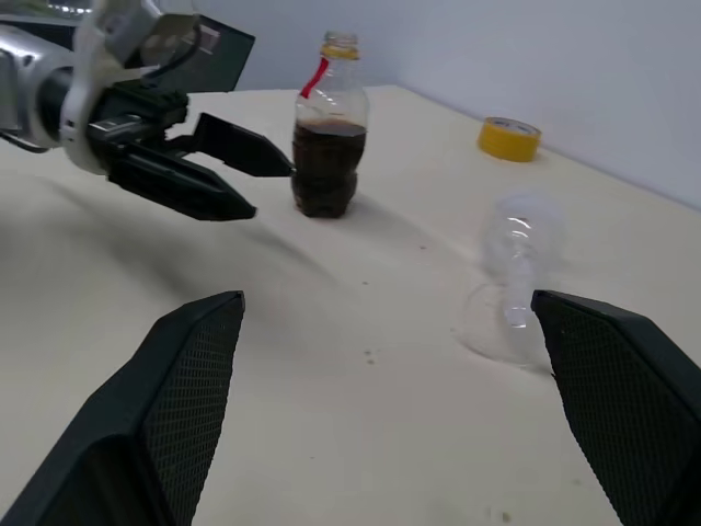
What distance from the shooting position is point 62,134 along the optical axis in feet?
0.794

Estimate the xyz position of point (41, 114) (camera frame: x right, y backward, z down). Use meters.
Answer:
(-0.183, -0.255, -0.091)

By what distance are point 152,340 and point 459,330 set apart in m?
0.255

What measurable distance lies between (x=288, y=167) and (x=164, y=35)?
0.106 meters

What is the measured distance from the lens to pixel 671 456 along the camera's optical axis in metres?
0.061

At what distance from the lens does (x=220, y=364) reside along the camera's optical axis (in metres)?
0.086

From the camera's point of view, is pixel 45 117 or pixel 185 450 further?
pixel 45 117

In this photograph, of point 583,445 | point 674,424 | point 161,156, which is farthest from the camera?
point 161,156

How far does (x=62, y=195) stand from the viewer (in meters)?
0.354

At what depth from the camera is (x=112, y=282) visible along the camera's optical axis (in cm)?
27.9

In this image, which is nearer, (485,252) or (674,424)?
(674,424)

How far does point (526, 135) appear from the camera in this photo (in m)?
0.614

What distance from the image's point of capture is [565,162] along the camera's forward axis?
672 millimetres

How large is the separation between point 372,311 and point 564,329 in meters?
0.213

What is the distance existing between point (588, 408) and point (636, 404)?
14mm

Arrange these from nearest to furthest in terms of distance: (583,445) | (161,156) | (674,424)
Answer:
1. (674,424)
2. (583,445)
3. (161,156)

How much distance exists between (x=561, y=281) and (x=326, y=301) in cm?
20.9

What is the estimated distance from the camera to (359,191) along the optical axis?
457mm

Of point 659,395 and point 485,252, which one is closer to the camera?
point 659,395

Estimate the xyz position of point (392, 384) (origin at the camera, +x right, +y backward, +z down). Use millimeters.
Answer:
(27, -251, 69)

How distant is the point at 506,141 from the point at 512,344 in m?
0.416

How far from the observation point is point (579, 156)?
0.681 m

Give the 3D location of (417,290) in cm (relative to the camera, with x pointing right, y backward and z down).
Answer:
(5.5, -32.8, 2.0)
